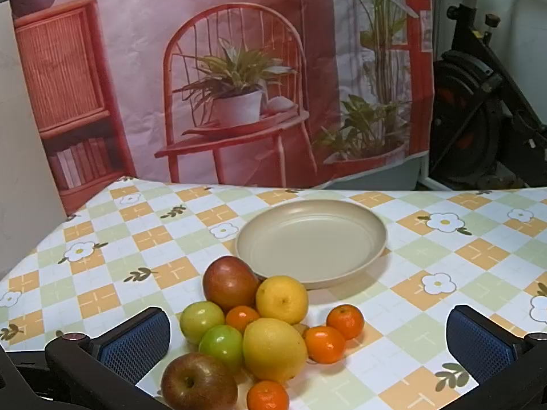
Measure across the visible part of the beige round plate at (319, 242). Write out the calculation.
Actual span ≈ 19.3 cm
Edge pixels: (235, 244), (384, 244)
Span in pixels = 384 − 235 = 149 px
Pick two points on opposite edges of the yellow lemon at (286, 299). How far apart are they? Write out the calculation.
Actual span ≈ 5.2 cm
Edge pixels: (257, 292), (307, 304)
Span in pixels = √((307 − 257)² + (304 − 292)²) = 51 px
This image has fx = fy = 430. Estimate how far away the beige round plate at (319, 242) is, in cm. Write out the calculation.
Distance from the camera = focal length × actual span / span in pixels = 430 × 19.3 / 149 = 55.7 cm
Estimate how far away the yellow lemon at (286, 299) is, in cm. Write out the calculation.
Distance from the camera = focal length × actual span / span in pixels = 430 × 5.2 / 51 = 43.8 cm
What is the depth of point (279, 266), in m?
0.537
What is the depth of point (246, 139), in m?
1.181
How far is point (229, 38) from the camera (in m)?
1.038
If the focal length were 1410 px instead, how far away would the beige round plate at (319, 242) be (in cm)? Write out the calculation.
Distance from the camera = focal length × actual span / span in pixels = 1410 × 19.3 / 149 = 182.6 cm
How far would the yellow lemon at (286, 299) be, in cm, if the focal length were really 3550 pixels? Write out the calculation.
Distance from the camera = focal length × actual span / span in pixels = 3550 × 5.2 / 51 = 362.0 cm
